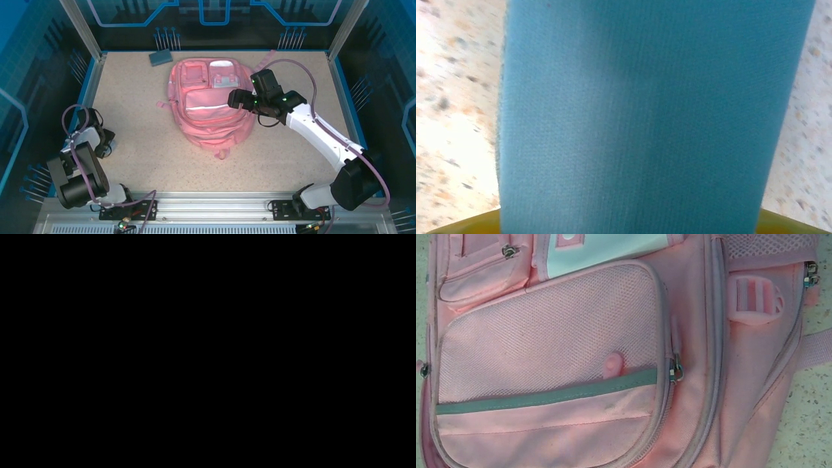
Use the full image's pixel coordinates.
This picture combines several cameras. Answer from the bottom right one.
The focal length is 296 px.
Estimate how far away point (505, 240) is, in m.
0.270
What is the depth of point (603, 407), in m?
0.179
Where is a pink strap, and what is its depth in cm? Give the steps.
Location: (826, 343)
Edges: (818, 332), (827, 361)
Size in pixels = √((827 − 818)² + (361 − 332)²) = 30 px
Actual size ≈ 2.5 cm
Distance from the camera = focal length × actual size ÷ size in pixels = 296 × 2.5 ÷ 30 = 24.7 cm
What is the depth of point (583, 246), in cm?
23.2
